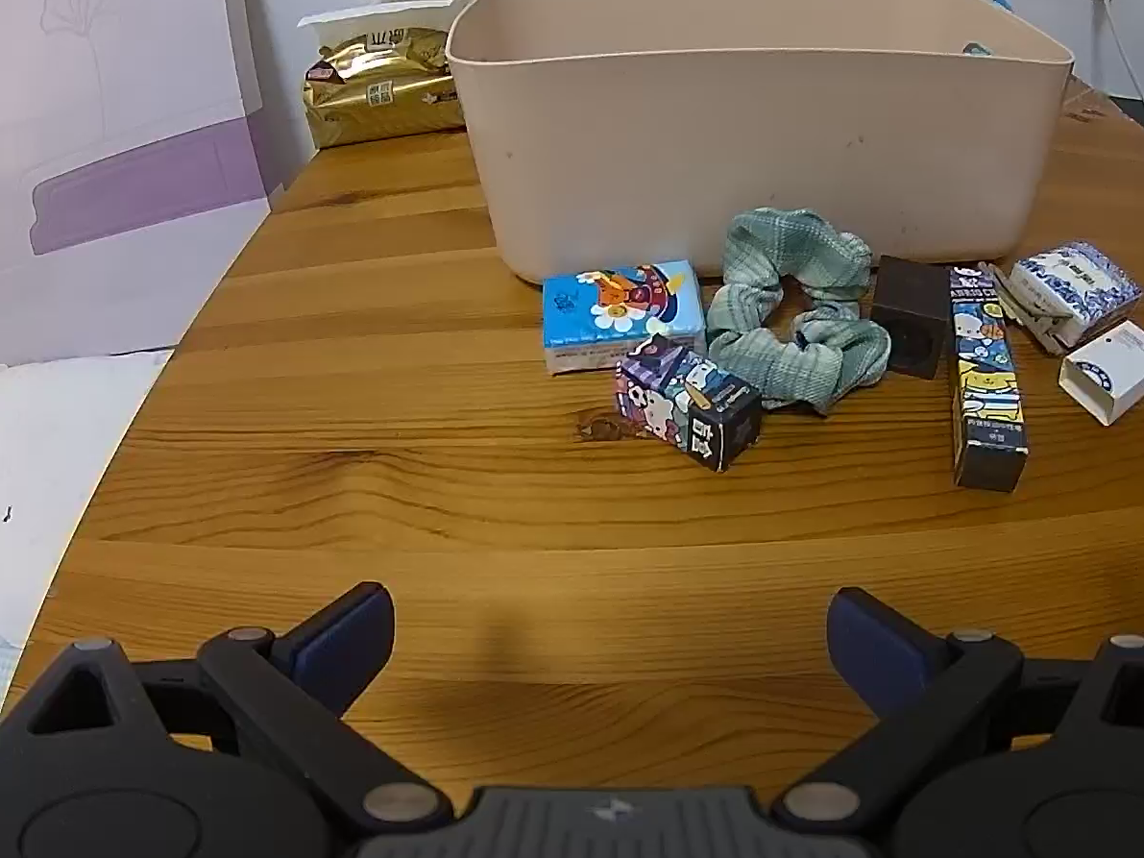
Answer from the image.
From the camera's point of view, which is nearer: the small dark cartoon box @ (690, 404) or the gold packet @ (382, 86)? Depth-wise, of the small dark cartoon box @ (690, 404) and the gold packet @ (382, 86), the nearer is the small dark cartoon box.
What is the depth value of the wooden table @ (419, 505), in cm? The estimated depth of the wooden table @ (419, 505) from the camera is 25.5 centimeters.
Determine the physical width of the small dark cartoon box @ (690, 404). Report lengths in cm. In reality, the small dark cartoon box @ (690, 404) is 3.4 centimeters wide.
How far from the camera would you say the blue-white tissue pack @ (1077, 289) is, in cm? From where the picture was taken, the blue-white tissue pack @ (1077, 289) is about 28.0 centimeters away.
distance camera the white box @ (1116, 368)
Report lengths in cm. In camera coordinates, the white box @ (1116, 368) has a depth of 25.4 centimeters.
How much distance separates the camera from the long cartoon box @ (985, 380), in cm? The long cartoon box @ (985, 380) lies at roughly 24.4 centimeters from the camera.
